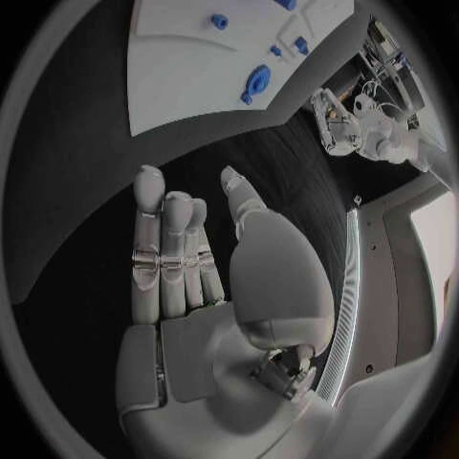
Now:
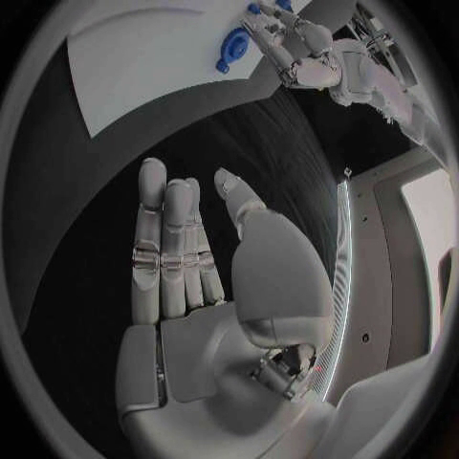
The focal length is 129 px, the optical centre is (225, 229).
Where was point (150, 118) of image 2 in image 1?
[183, 133]
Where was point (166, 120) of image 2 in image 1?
[195, 137]
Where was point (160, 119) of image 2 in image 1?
[190, 135]
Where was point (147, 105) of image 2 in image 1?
[182, 122]
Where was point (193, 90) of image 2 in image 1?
[220, 114]
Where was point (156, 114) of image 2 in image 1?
[188, 130]
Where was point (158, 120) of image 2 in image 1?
[188, 136]
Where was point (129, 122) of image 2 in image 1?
[165, 133]
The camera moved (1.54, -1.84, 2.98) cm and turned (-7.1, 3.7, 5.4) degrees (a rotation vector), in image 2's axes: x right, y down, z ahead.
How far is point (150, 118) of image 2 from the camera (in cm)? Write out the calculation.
In image 1: (183, 133)
Lens distortion: too large to triangulate
Estimated depth ≈ 17.5 cm
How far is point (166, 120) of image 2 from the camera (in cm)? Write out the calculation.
In image 1: (195, 137)
Lens distortion: too large to triangulate
Estimated depth ≈ 21.9 cm
